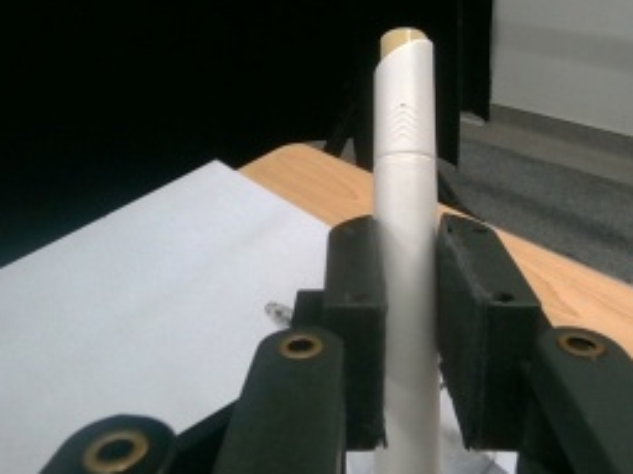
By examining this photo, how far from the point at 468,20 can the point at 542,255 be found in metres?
1.416

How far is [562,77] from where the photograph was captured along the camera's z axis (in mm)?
1537

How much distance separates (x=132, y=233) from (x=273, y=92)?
725 mm

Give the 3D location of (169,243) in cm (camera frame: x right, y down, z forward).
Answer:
(-12.2, 0.5, 46.2)

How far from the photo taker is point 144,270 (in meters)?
0.439

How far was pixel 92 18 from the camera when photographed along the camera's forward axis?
2.596ft

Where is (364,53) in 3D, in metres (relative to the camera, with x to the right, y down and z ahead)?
(0.122, -0.457, 1.323)

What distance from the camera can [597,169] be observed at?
149.2cm

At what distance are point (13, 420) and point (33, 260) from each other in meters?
0.173

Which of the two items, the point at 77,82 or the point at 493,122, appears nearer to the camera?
the point at 77,82

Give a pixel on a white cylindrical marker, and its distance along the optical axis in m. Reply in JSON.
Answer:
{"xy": [406, 260], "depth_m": 0.089}

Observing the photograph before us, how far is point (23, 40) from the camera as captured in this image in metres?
0.725

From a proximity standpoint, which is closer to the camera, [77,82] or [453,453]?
[453,453]

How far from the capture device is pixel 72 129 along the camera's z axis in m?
0.812

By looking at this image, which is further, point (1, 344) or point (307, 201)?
point (307, 201)

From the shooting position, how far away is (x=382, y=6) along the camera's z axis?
1.248 metres

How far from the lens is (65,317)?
41.0 centimetres

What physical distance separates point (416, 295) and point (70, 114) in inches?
32.58
